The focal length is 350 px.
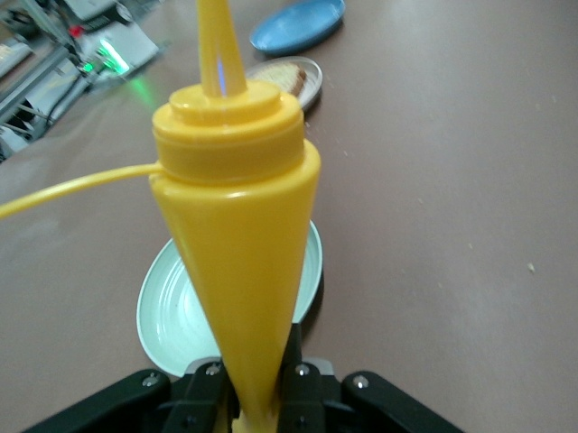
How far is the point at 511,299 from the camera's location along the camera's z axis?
0.855 feet

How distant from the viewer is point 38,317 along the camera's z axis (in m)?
0.435

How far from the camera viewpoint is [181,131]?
0.254 ft

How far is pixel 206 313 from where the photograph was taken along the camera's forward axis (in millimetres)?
100

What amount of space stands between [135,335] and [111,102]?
2.260 feet

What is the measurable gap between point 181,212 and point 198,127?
20mm

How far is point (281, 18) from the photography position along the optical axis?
0.757m

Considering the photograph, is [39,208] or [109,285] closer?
[109,285]

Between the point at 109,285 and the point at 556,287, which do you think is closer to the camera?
the point at 556,287

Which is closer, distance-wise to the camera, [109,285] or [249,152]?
[249,152]

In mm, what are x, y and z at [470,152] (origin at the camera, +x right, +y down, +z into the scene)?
(189, -69, 366)

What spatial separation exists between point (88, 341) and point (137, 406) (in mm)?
342

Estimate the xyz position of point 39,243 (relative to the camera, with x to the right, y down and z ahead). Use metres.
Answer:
(-0.400, 0.040, 0.549)

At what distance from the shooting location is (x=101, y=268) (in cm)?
45.5

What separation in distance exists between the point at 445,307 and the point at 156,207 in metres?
0.396

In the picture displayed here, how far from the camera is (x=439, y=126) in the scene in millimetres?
406

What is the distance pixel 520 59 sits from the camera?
433 mm

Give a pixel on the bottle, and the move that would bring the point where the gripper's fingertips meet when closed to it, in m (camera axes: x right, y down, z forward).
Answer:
(237, 244), offset (-0.002, -0.053, -0.082)
